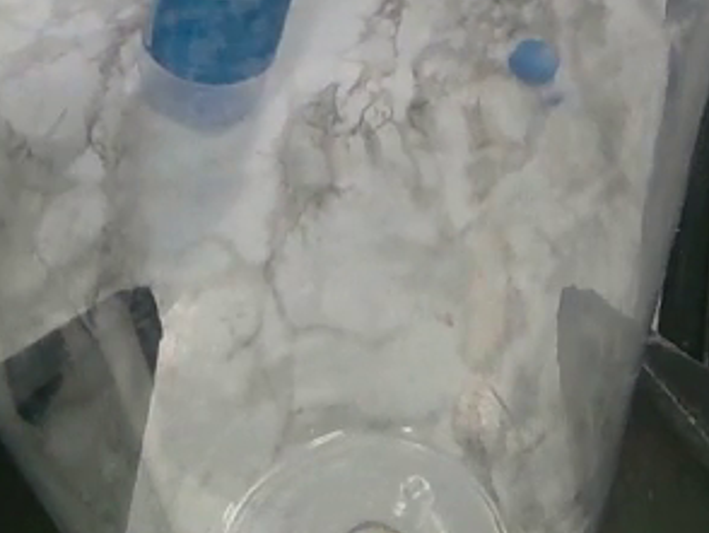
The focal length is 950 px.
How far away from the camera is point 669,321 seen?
0.497 metres

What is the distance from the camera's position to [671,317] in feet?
1.639

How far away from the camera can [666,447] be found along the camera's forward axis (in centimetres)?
8.9

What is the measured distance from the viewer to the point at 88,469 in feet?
0.389

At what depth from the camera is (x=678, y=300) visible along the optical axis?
0.507 m

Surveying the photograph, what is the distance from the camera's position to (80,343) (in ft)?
0.390

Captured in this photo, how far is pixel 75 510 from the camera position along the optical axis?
11.4cm
